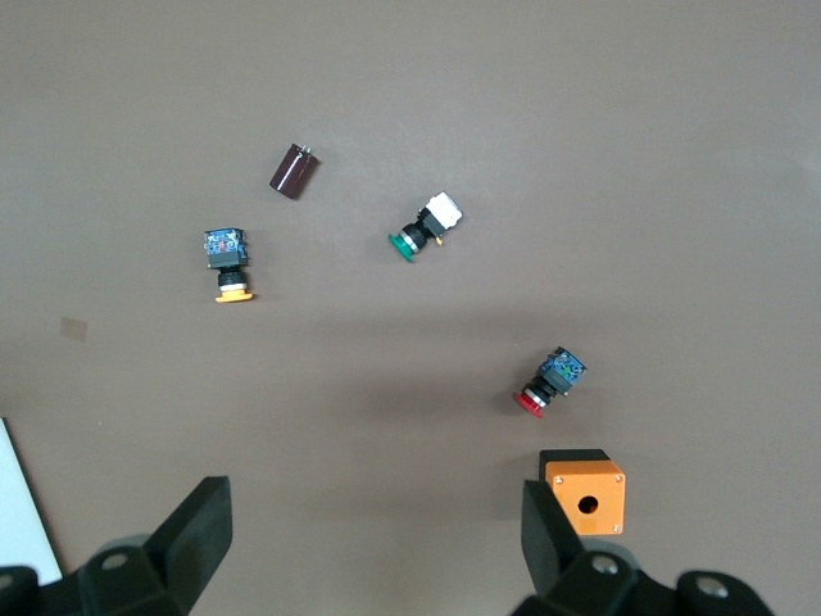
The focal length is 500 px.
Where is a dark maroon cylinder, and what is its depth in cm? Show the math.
Position in the image: (298, 166)
Edge pixels: (282, 192), (309, 147)
Size in pixels = √((309 − 282)² + (192 − 147)²) = 52 px
Real size ≈ 5.5 cm
Distance = focal length × real size ÷ size in pixels = 500 × 5.5 ÷ 52 = 52.9 cm
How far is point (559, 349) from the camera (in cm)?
55.8
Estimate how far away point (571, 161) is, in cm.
53.6
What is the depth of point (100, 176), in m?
0.545
